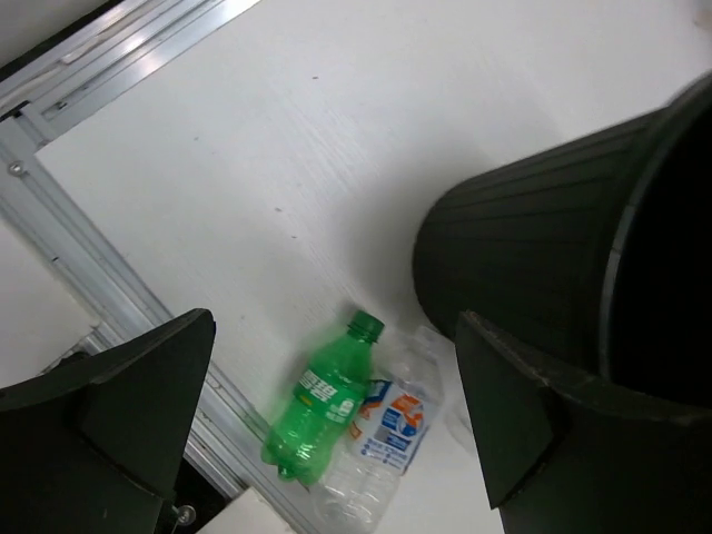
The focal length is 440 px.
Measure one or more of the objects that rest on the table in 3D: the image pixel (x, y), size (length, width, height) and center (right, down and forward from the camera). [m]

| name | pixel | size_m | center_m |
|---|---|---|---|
| green plastic bottle | [332, 389] | [0.157, 0.054, 0.061] | [-0.029, 0.111, 0.396] |

